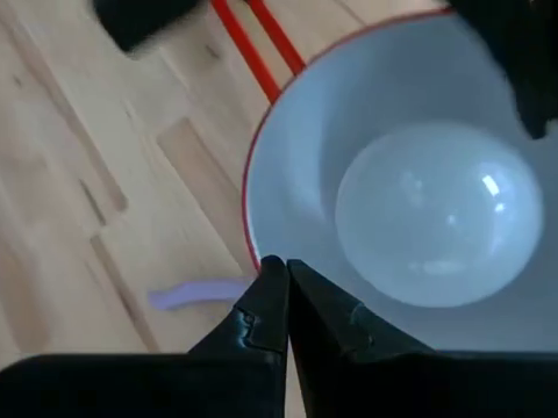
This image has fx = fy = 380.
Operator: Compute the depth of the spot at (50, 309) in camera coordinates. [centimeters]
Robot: 27.2 cm
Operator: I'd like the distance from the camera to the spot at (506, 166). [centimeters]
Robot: 15.4 cm
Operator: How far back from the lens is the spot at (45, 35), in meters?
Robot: 0.334 m
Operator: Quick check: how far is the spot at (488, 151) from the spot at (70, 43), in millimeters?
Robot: 345 mm
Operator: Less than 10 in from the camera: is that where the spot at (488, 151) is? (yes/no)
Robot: yes
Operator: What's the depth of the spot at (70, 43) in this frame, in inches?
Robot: 12.9 in
